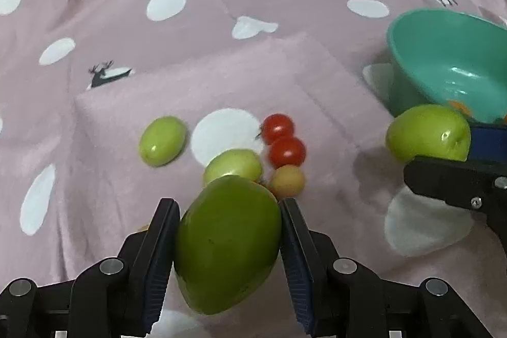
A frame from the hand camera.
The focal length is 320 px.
In a depth map where nearer surfaces are rendered brighter, which of the large green fruit at x=227, y=243 or the smaller green fruit at x=162, y=141 would appear darker?
Answer: the smaller green fruit
Suppose the planner mirrors the frame horizontally. Which side, right or left, holds the smaller green fruit at x=162, y=141?
Answer: right
